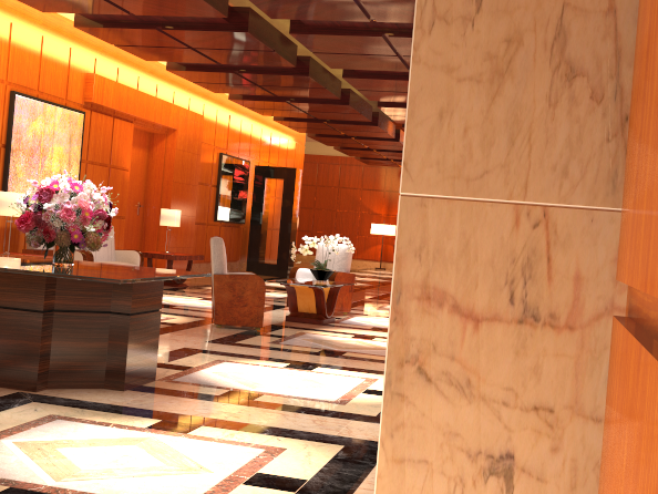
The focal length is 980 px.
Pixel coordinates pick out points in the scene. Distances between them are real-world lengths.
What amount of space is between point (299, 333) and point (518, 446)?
9171mm

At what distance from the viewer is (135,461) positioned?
4500 mm

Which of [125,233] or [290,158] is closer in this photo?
[125,233]

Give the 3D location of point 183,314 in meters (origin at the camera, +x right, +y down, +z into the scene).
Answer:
(-1.74, 0.80, 11.66)

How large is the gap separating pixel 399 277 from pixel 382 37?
9.48 metres

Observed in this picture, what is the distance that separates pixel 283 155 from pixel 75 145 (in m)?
11.4

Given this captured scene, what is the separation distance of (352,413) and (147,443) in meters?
1.69

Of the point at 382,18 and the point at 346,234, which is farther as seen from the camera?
the point at 346,234

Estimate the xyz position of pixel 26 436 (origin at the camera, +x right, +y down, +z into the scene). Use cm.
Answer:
(-148, 93, 477)

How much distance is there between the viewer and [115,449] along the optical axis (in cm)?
470

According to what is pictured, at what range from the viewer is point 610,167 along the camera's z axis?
1439mm

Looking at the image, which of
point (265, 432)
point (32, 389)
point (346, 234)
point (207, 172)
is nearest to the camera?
point (265, 432)

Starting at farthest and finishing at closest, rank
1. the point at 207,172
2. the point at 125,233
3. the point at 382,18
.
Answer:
the point at 207,172 → the point at 125,233 → the point at 382,18

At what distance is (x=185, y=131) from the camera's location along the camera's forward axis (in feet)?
59.2

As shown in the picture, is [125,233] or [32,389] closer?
[32,389]

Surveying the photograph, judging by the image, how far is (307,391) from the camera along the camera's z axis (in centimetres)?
688

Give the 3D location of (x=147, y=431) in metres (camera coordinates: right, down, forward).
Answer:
(-0.95, 0.97, 5.15)

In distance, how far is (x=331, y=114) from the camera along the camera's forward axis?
18.1 meters

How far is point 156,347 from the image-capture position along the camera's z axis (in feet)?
22.0

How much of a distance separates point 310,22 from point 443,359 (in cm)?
953

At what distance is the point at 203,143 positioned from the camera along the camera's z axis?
768 inches

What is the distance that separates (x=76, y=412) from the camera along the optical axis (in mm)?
5457

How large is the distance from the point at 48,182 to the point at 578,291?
5.54m
